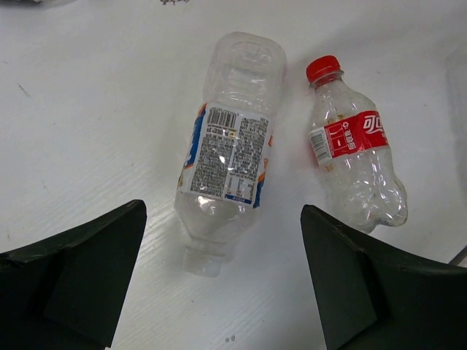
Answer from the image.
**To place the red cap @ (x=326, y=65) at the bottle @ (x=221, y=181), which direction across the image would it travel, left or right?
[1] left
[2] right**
1

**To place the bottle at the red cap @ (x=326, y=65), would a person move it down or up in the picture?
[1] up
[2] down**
1

